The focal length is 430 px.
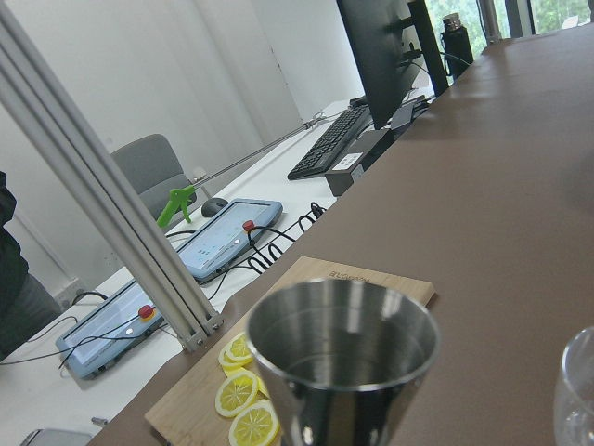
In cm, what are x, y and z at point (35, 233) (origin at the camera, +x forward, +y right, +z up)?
(217.4, -132.1, -4.1)

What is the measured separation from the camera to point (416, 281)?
558 mm

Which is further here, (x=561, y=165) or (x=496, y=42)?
(x=496, y=42)

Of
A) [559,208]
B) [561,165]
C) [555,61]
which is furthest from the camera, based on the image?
[555,61]

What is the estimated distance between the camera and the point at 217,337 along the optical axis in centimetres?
63.7

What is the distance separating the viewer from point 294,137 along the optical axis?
1.660 m

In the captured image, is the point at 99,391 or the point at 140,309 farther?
the point at 140,309

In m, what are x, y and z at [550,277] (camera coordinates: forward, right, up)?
(0.499, 0.293, -0.060)

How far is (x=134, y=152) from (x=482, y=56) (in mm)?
1681

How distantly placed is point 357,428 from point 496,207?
557 mm

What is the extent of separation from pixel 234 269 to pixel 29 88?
59.1 cm

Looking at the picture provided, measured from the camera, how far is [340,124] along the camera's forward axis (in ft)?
4.873

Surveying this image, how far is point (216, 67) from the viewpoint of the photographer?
255.5cm

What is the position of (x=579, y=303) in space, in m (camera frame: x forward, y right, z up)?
(0.456, 0.299, -0.082)

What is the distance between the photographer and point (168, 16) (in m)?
2.479

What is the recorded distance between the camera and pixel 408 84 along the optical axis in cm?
115.8

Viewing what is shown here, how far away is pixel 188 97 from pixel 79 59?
64.4 cm

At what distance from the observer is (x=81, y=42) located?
7.434 ft

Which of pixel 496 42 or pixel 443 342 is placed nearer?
pixel 443 342

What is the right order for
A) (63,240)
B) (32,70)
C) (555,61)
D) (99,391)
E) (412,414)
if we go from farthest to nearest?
(63,240), (555,61), (99,391), (32,70), (412,414)

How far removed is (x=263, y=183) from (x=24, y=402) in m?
0.842

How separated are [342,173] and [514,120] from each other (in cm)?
38.7

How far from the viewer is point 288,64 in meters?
2.390
